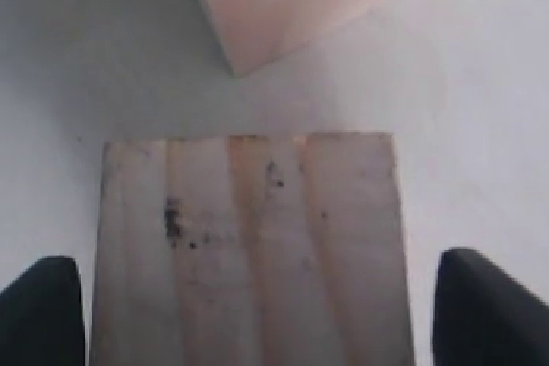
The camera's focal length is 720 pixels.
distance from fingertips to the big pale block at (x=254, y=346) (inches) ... 0.4
